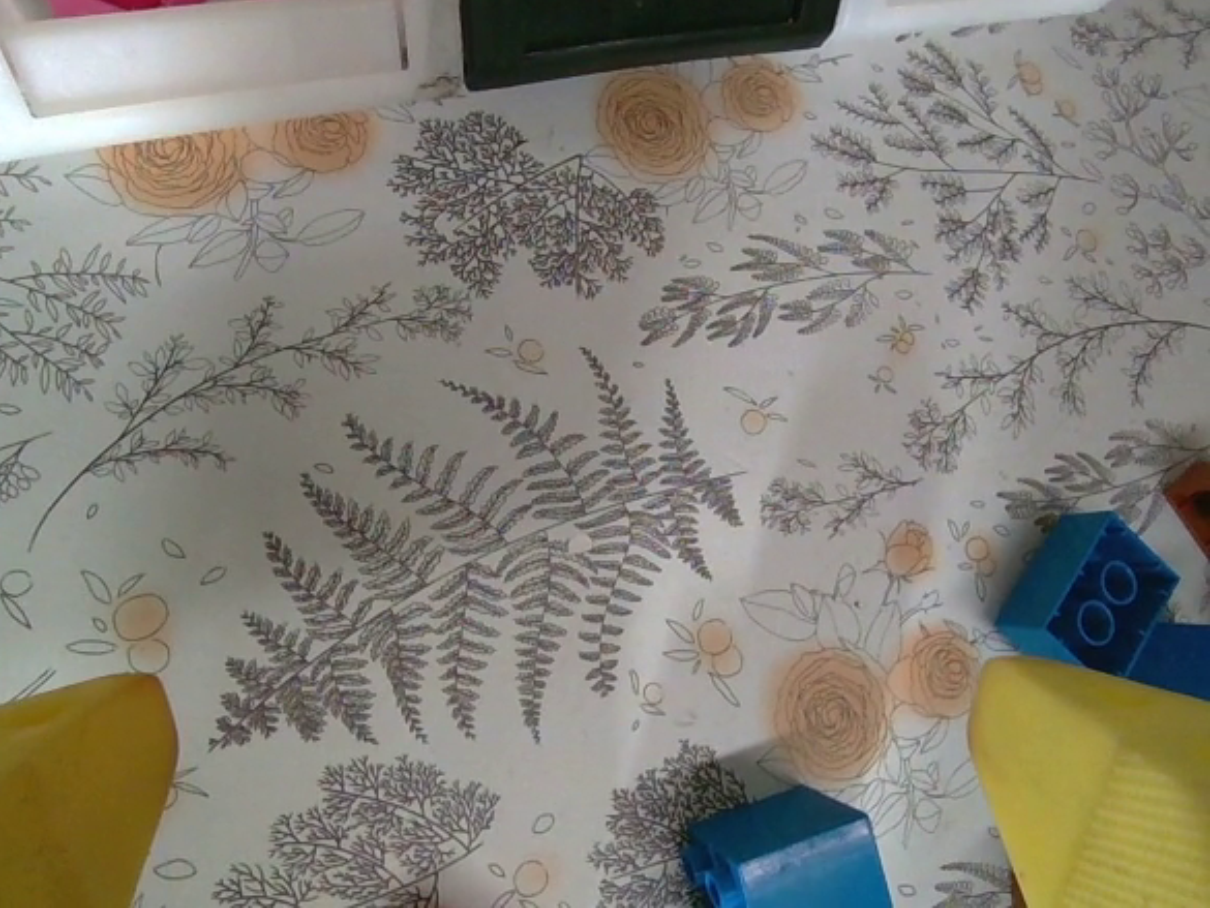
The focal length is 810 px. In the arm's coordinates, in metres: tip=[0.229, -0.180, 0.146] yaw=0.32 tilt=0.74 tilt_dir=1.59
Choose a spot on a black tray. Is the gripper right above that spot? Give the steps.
Black tray: at (652, 19)
Going straight down, the gripper lands at: (444, 656)
Gap right in the image: about 0.052 m
Gap up in the image: about 0.176 m
Image right, in the arm's axes = (cos(yaw), sin(yaw)) = (cos(0.32), sin(0.32)) = (0.949, 0.315)
Image up, in the arm's axes = (-sin(yaw), cos(yaw)) = (-0.315, 0.949)
Move = gap right * image right + gap up * image up = 0.052 * (0.949, 0.315) + 0.176 * (-0.315, 0.949) = (-0.006, 0.183) m
New position = tip + move = (0.229, -0.180) + (-0.006, 0.183) = (0.223, 0.003) m
Distance to move = sqrt((-0.006)^2 + 0.183^2) = 0.183 m
Lined up (within 0.02 m)? 0.183 >= 0.02, so no
